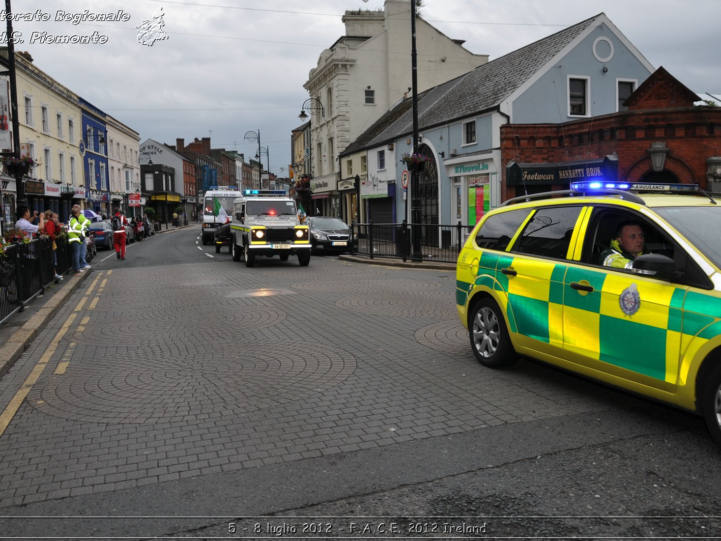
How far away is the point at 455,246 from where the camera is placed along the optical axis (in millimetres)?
19496

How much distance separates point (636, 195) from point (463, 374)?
2.42 meters

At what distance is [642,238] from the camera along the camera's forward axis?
198 inches

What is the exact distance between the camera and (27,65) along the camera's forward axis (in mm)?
33215

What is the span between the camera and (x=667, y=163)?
19490 millimetres

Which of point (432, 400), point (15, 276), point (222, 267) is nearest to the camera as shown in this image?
point (432, 400)

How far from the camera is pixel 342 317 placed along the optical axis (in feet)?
32.2

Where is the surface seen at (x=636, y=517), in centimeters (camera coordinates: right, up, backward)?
(150, -134, -333)

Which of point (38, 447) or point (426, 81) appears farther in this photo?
point (426, 81)

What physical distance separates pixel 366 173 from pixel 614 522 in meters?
34.0

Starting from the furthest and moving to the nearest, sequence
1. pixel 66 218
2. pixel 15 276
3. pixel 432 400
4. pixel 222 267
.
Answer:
pixel 66 218, pixel 222 267, pixel 15 276, pixel 432 400

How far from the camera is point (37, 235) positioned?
14066mm

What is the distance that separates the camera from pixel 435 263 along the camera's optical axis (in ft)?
62.1

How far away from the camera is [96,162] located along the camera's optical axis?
48.1 meters

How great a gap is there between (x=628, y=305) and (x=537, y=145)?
18813 mm

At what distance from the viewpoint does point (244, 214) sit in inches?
803

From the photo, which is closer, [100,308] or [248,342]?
[248,342]

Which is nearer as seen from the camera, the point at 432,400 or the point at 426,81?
the point at 432,400

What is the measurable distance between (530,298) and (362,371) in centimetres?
190

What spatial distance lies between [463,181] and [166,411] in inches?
851

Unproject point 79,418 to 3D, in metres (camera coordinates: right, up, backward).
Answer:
(-2.37, -1.25, -5.14)

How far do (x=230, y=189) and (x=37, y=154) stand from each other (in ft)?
35.8

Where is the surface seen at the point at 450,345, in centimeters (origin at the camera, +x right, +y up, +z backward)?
(112, -94, -768)
